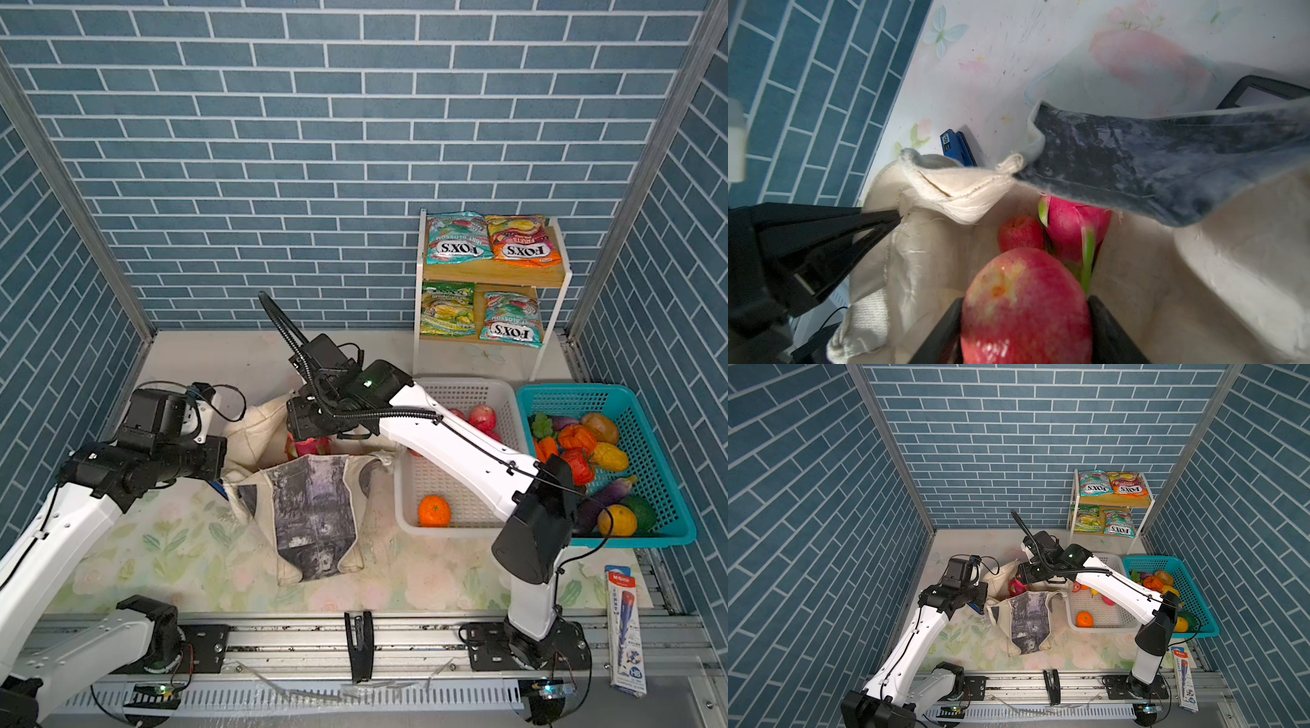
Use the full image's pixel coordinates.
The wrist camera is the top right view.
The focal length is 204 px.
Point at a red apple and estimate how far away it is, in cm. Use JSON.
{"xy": [1020, 322], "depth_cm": 7.0}
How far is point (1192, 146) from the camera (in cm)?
13.9
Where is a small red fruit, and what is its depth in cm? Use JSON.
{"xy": [1020, 233], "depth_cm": 24.7}
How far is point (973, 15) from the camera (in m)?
0.422
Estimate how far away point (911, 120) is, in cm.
45.2
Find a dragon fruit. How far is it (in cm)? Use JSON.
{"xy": [1070, 227], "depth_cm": 22.4}
